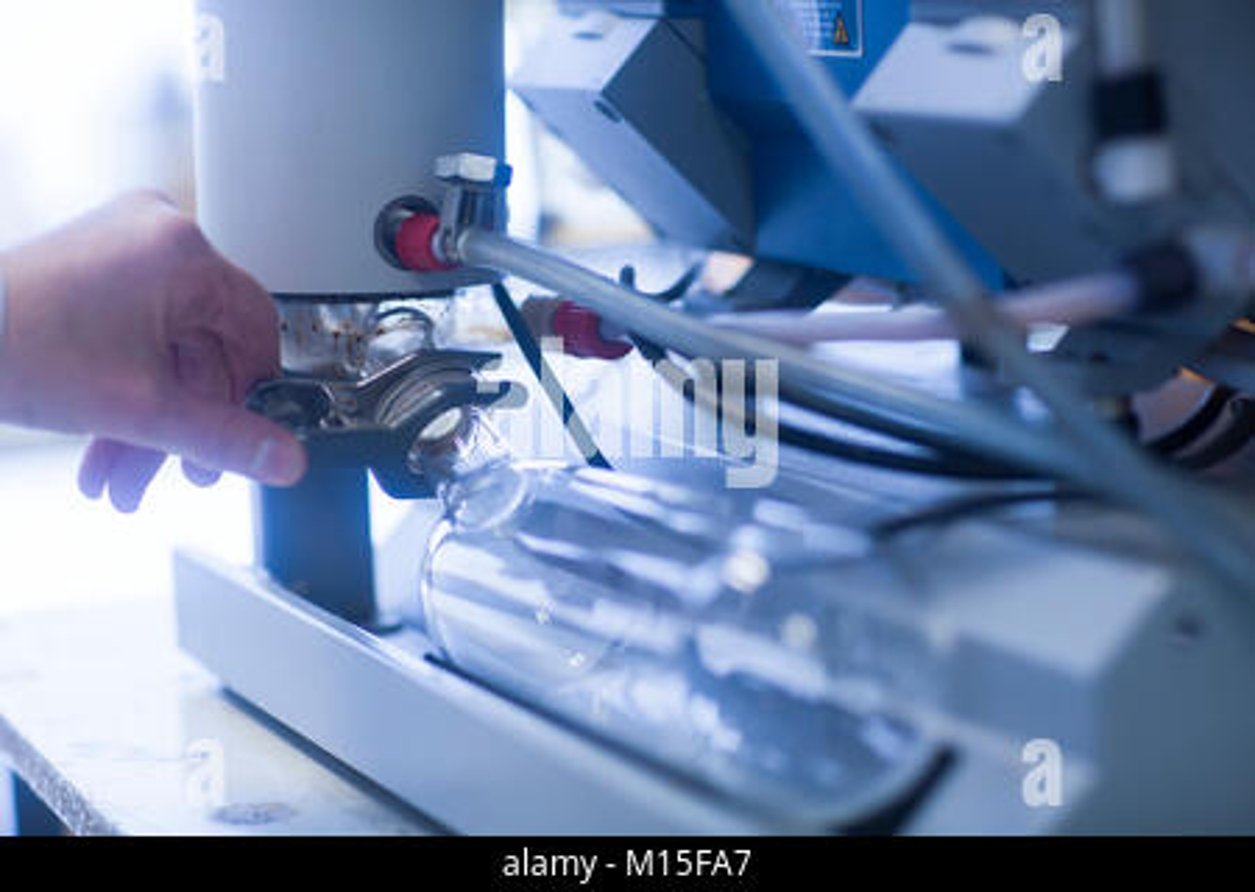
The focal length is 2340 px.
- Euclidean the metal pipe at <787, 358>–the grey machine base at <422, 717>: 222 millimetres
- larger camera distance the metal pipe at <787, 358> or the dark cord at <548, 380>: The dark cord
